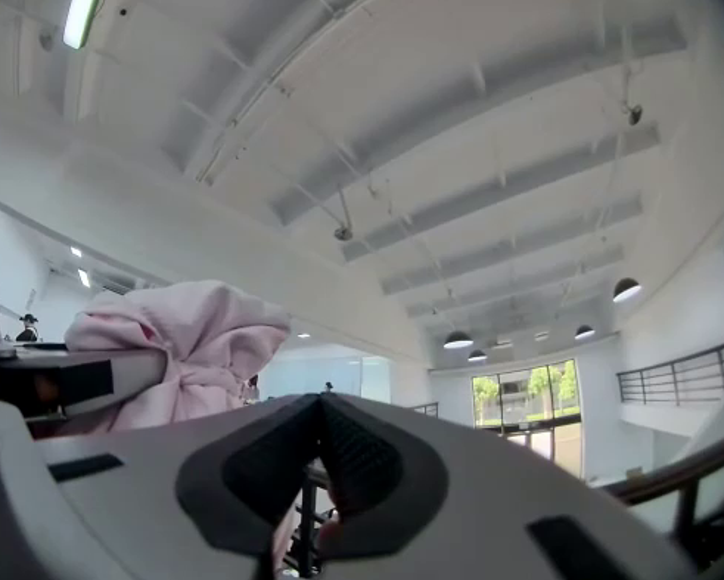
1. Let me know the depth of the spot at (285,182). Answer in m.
Around 2.431 m.
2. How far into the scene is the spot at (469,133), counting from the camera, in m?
Roughly 1.844 m.
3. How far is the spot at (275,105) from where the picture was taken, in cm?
Maybe 145.1 cm.
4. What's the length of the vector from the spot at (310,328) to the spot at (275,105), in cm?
Straight line: 277.2 cm.
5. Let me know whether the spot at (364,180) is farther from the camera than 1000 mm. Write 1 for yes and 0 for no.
1
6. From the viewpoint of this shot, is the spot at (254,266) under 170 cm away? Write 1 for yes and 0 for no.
0
